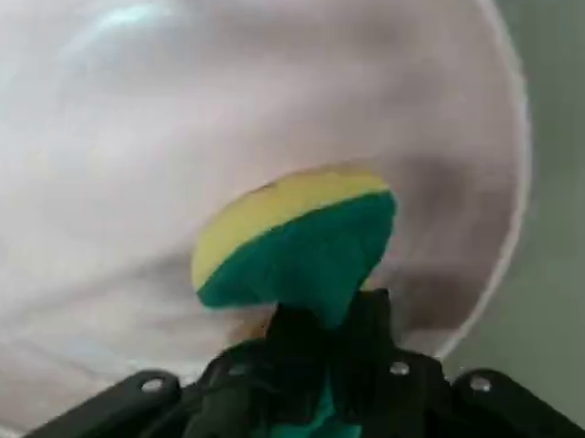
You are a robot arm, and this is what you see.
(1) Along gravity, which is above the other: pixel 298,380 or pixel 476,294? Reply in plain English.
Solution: It's pixel 298,380.
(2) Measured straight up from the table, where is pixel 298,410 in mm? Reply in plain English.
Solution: It's 66 millimeters up.
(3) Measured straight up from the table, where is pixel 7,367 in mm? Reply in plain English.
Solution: Its height is 16 millimeters.
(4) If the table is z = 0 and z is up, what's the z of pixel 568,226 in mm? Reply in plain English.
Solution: It's 0 millimeters up.
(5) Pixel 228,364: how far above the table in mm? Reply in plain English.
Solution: Its height is 62 millimeters.
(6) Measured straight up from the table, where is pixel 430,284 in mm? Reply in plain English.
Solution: Its height is 15 millimeters.
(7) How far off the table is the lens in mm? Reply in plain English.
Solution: It's 147 millimeters up.
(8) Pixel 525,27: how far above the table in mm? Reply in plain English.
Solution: It's 0 millimeters up.
